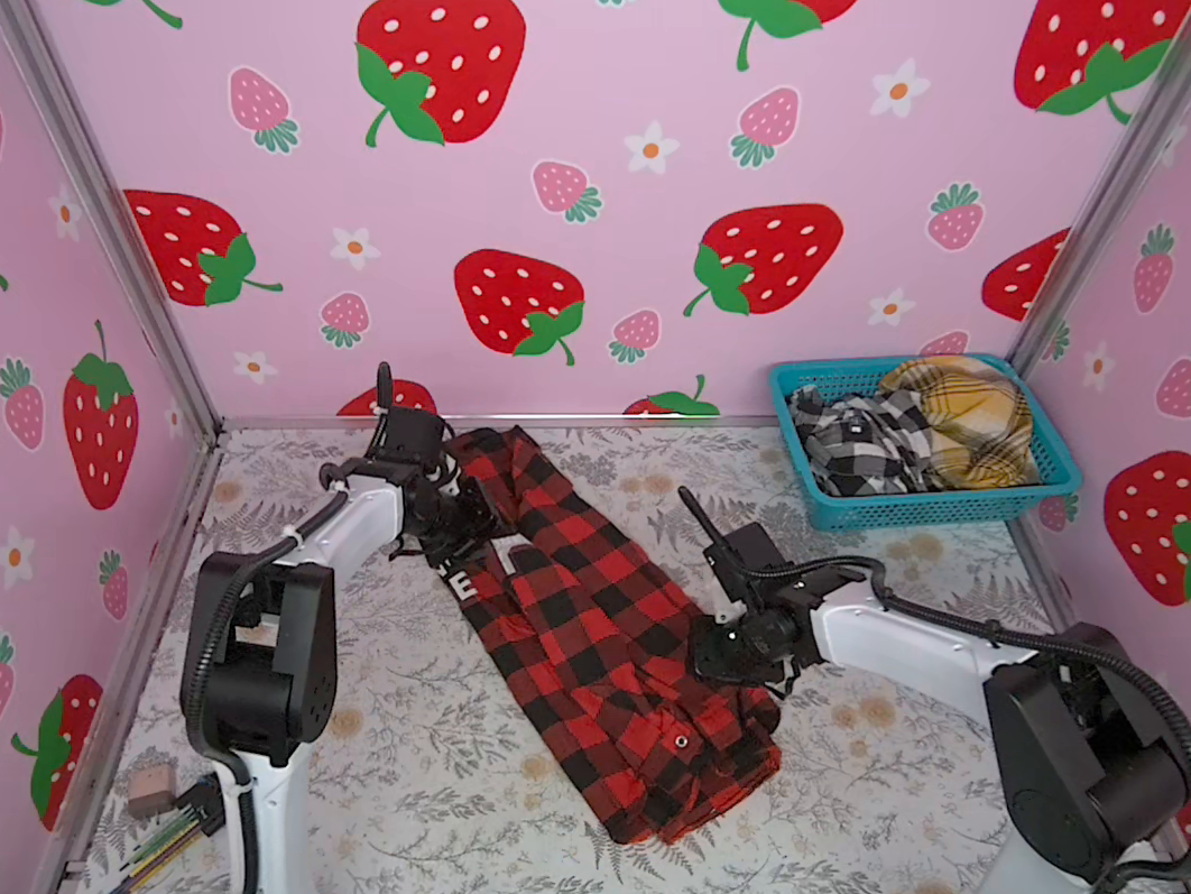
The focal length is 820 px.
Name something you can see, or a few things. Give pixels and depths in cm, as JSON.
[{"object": "yellow plaid shirt", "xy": [979, 423], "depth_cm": 108.8}, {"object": "small brown block", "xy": [150, 787], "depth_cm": 86.4}, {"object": "black white plaid shirt", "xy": [857, 444], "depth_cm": 107.1}, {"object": "teal plastic laundry basket", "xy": [879, 440], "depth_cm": 108.6}, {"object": "bundle of coloured wires", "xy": [156, 857], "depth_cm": 82.9}]
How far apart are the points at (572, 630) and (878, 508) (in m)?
0.43
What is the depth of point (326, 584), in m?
0.57
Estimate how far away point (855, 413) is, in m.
1.13
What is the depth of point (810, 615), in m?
0.67
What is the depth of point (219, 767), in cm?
58.2
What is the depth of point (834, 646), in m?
0.66
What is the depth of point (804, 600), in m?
0.68
